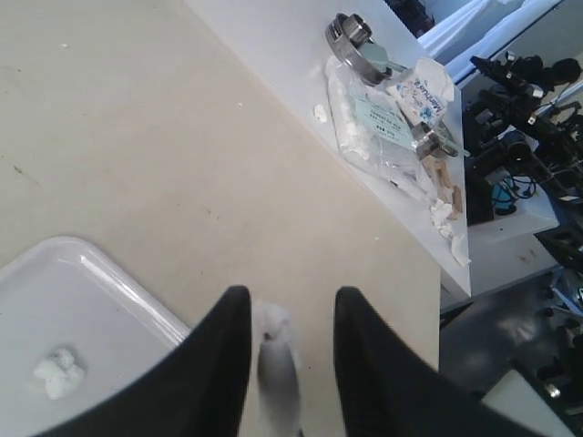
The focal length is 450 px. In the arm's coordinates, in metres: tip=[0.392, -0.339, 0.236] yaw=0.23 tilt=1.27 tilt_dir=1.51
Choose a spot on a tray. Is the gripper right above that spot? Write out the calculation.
Tray: at (110, 282)
Spot straight below the gripper: below the picture
Gap right in the picture ≈ 0.021 m
Gap up in the picture ≈ 0.148 m
Picture right, in the arm's axes = (cos(yaw), sin(yaw)) = (cos(0.23), sin(0.23)) = (0.974, 0.228)
Picture up, in the arm's axes = (-sin(yaw), cos(yaw)) = (-0.228, 0.974)
Move = gap right × picture right + gap up × picture up = 0.021 × (0.974, 0.228) + 0.148 × (-0.228, 0.974) = (-0.013, 0.149) m
New position = tip + move = (0.392, -0.339) + (-0.013, 0.149) = (0.379, -0.190) m
Length of the move = √((-0.013)² + 0.149²) = 0.150 m
Lined up (within 0.02 m)? 0.150 ≥ 0.02, so no
